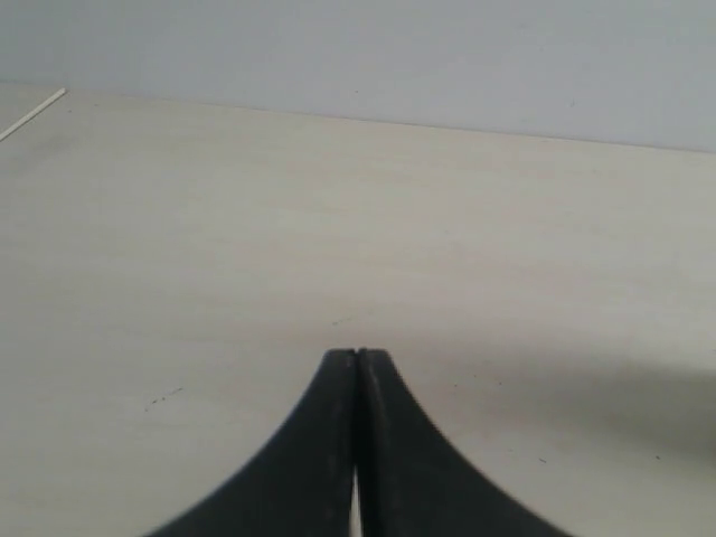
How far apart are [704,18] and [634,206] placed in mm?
217

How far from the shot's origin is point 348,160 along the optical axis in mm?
573

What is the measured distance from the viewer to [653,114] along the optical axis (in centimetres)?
63.9

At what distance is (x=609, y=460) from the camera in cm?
30.6

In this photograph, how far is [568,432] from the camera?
1.045 ft

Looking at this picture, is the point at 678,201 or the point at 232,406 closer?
the point at 232,406

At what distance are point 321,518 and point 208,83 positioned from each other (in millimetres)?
652

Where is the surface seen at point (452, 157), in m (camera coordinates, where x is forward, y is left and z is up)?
(0.600, -0.106, 0.094)

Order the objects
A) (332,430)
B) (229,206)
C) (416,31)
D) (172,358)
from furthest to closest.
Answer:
(416,31) → (229,206) → (172,358) → (332,430)

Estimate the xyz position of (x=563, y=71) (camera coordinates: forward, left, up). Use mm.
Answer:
(615, -230, 191)

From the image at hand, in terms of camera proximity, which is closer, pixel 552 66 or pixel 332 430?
pixel 332 430

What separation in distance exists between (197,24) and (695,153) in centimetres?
59.0

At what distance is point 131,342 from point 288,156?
0.921 ft

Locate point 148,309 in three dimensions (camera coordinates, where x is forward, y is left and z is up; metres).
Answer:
(0.373, 0.140, -0.044)

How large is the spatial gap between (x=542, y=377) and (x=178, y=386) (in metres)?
0.223

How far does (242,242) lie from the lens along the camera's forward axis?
444 millimetres

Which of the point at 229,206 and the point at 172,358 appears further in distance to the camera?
the point at 229,206

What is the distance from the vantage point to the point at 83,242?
0.428m

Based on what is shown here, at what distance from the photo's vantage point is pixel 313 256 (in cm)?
43.4

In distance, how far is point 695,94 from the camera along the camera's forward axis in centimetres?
62.2

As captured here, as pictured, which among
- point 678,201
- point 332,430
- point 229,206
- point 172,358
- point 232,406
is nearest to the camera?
point 332,430

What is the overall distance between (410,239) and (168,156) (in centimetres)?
26.2

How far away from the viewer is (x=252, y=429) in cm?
30.4
